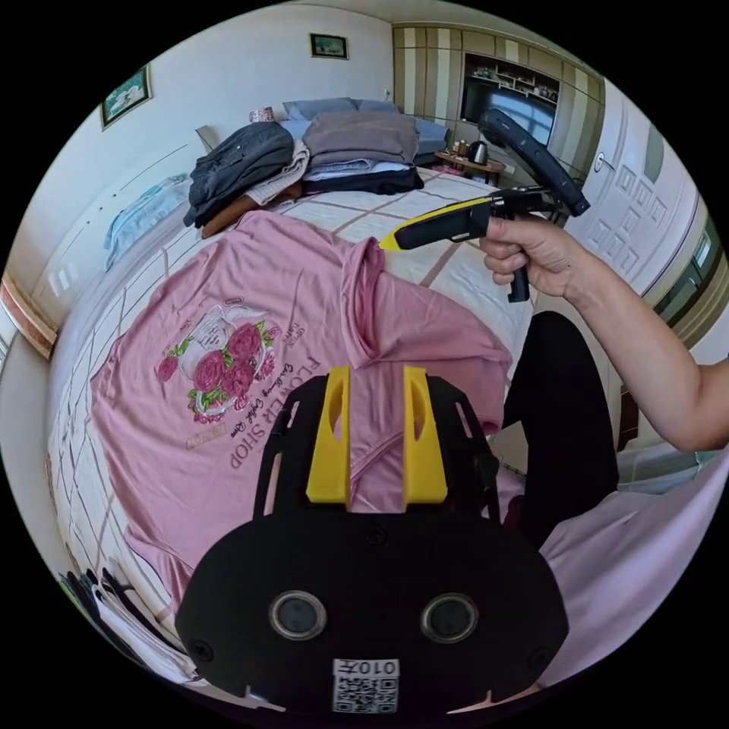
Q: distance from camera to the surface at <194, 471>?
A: 180 mm
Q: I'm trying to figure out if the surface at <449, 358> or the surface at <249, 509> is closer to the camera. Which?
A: the surface at <249, 509>
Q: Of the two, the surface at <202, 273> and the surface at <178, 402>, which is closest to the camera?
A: the surface at <178, 402>
